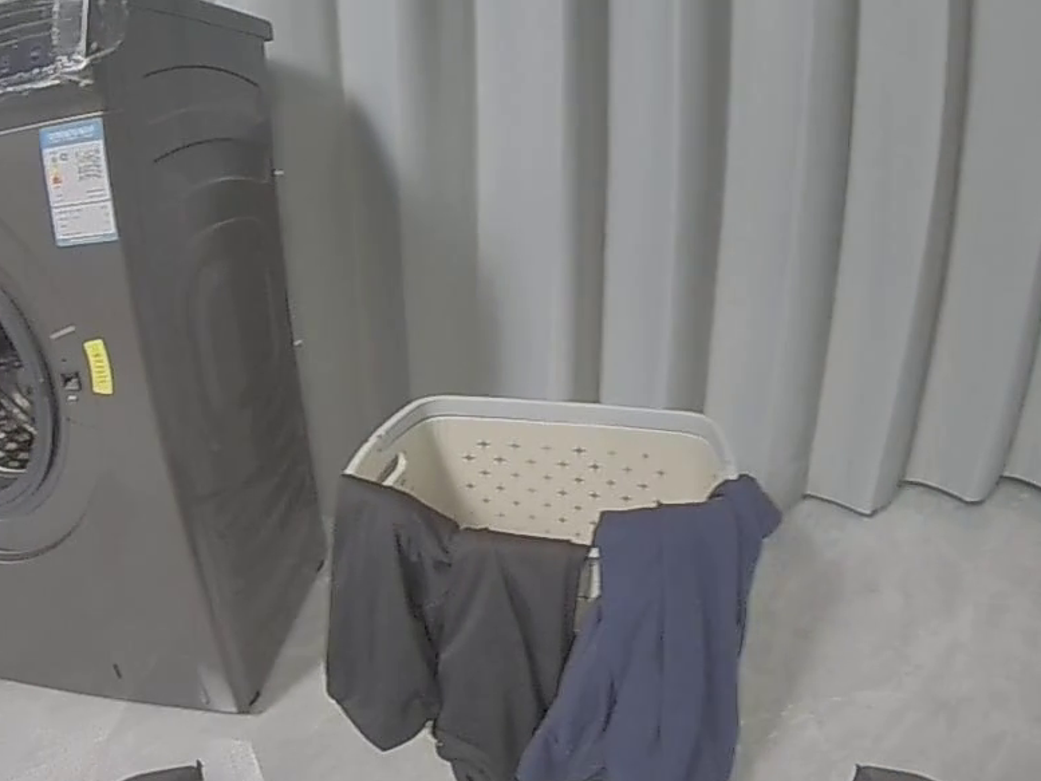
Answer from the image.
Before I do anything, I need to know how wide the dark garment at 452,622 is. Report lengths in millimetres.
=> 235 mm
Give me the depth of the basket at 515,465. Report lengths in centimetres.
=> 87.3 cm
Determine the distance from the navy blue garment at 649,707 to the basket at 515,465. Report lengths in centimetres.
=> 36.1 cm
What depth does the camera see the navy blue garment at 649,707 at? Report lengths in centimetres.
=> 60.5 cm
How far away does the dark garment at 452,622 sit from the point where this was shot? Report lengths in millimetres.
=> 636 mm
